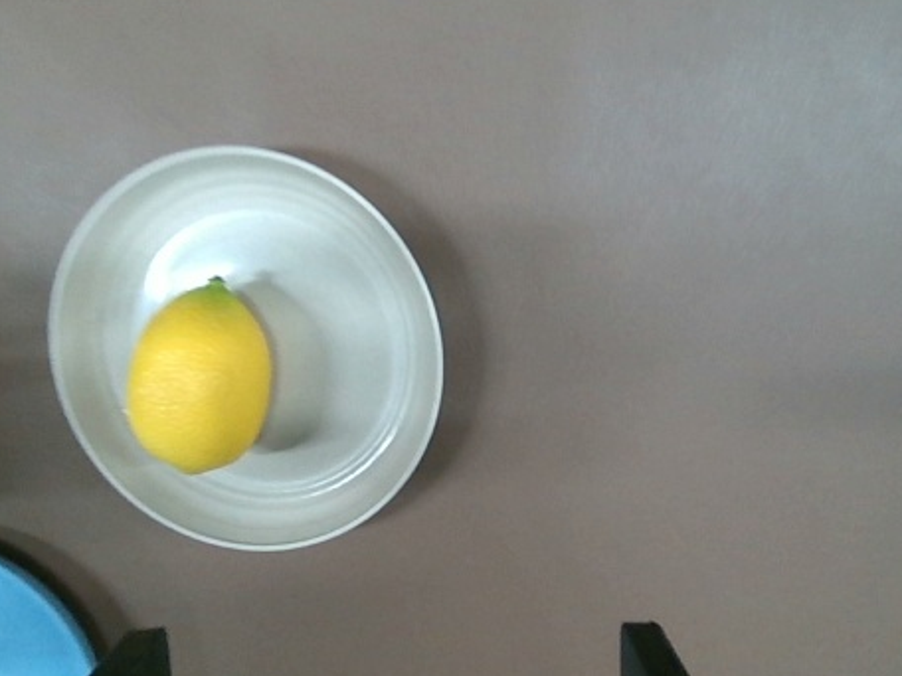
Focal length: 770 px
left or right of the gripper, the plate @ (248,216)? left
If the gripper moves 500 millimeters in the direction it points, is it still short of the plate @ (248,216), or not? no
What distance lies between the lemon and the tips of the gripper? about 199 millimeters
